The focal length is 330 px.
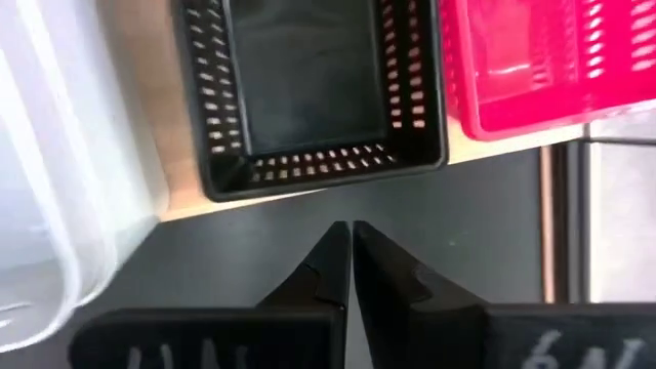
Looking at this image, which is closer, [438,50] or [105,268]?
[105,268]

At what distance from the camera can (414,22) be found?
17.0 cm

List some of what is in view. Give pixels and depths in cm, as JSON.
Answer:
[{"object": "black basket", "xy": [309, 86], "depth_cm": 21.1}, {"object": "red basket", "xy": [533, 62], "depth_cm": 21.9}]

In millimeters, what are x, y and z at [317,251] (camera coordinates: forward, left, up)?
(82, 3, -16)

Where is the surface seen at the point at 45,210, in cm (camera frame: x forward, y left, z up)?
(10.6, 9.1, -0.8)

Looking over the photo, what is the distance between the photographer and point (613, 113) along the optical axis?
0.18 meters

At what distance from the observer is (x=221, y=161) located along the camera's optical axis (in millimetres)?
172

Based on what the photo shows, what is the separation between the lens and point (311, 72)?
0.21 m

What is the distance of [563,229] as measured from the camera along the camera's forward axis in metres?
0.29

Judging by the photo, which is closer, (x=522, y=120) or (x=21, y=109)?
(x=21, y=109)

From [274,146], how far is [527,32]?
7.12 inches

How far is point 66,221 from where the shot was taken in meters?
0.11

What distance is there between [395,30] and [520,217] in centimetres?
20.2

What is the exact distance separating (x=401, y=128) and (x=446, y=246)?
0.449 feet

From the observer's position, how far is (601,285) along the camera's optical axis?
302 millimetres

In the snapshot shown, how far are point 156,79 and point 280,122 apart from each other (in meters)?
0.07

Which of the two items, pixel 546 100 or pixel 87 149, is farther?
pixel 546 100

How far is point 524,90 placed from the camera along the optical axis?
0.22 meters
